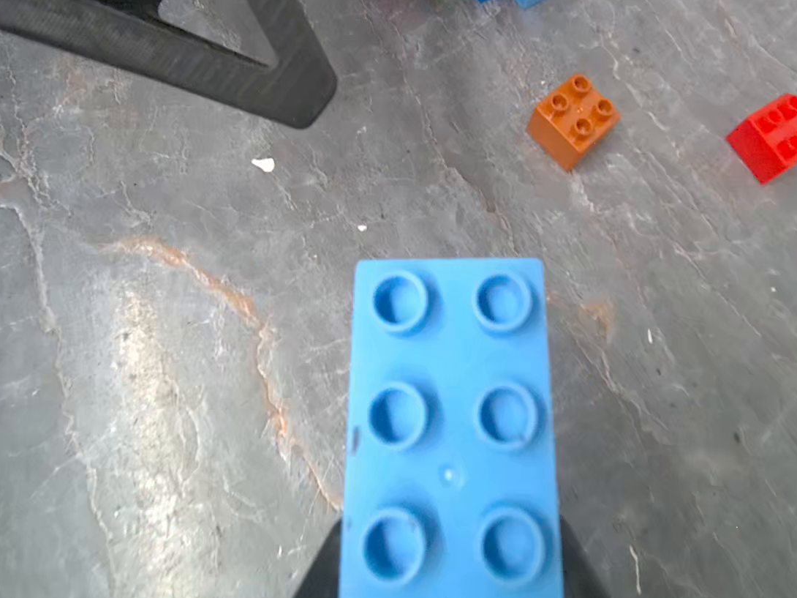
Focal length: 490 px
Estimate the orange brick seen at (570, 121)'s real width, not how big it looks in the image. A rough figure will do.
Answer: 4 cm.
What's the distance from my viewpoint to the orange brick seen at (570, 121)? A rough figure will do.
Answer: 24 cm.
